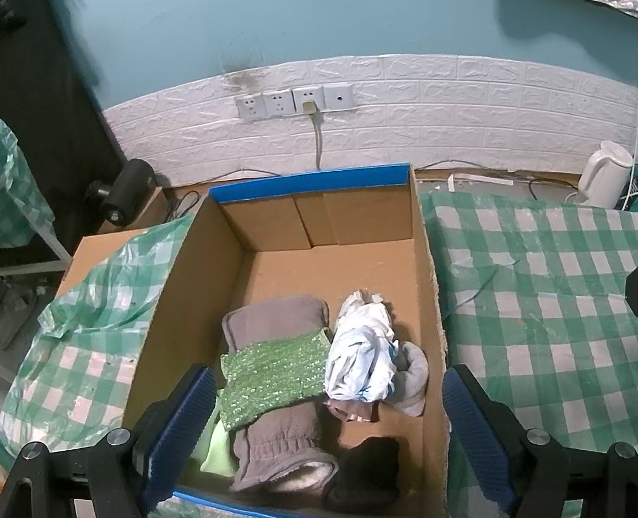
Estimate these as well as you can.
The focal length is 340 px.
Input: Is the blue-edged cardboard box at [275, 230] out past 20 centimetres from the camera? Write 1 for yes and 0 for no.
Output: 1
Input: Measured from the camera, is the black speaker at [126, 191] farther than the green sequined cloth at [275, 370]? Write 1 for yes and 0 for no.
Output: 1
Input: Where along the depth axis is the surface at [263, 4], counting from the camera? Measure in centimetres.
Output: about 66.2 centimetres
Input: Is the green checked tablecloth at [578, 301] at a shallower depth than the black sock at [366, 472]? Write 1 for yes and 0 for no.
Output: 0
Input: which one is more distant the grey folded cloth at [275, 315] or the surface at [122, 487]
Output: the grey folded cloth at [275, 315]
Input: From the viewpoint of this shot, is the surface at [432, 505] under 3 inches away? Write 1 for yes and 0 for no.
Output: 0
